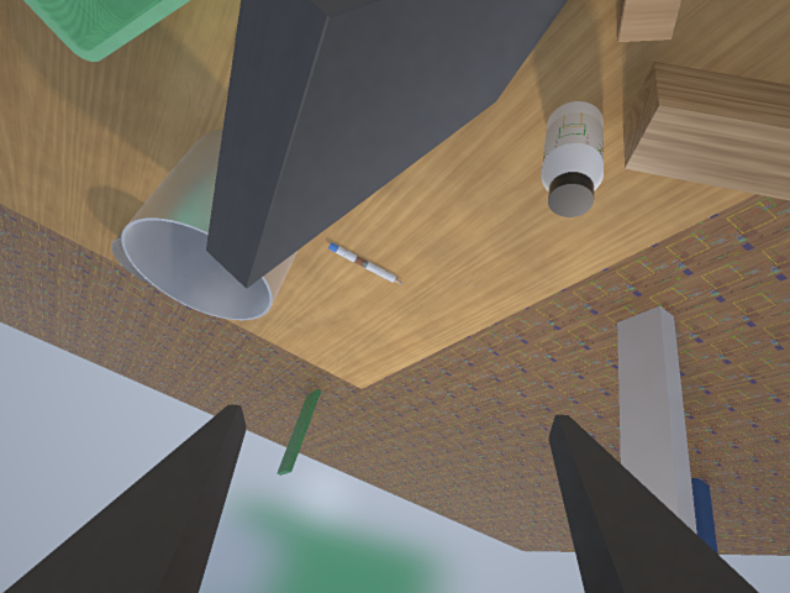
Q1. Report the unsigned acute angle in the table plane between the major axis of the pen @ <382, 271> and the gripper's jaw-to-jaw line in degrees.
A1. 27

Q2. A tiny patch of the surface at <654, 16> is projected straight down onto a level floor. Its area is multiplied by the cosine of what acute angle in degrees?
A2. 0

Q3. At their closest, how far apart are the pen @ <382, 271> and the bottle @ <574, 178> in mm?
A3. 253

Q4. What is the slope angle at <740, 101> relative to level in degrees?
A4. 90

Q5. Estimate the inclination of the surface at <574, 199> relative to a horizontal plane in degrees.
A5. 0

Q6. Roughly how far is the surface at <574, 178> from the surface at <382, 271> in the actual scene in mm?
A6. 297

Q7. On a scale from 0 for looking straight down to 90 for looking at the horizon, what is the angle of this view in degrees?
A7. 55

